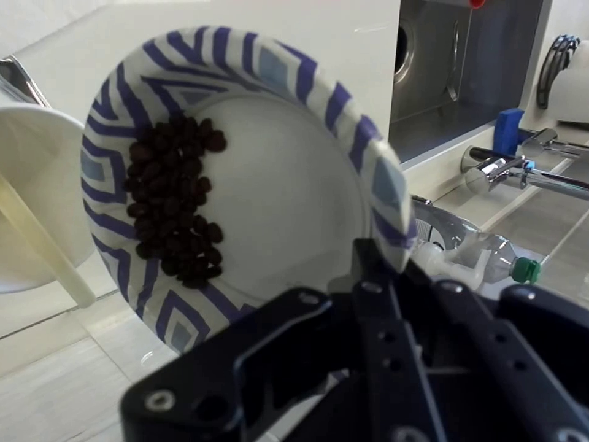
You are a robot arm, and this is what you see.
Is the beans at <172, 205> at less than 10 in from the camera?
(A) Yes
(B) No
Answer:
(A)
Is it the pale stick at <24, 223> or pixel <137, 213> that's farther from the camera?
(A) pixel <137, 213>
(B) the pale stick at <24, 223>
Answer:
(B)
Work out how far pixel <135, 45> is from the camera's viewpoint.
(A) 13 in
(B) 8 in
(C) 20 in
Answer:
(A)
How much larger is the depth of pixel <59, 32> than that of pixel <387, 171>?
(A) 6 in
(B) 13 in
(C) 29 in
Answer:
(A)
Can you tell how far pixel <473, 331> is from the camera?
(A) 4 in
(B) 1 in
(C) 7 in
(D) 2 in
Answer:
(A)
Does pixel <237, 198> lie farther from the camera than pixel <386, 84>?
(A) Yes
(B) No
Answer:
(B)
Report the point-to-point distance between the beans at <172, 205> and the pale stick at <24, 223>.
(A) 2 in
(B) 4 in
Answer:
(B)
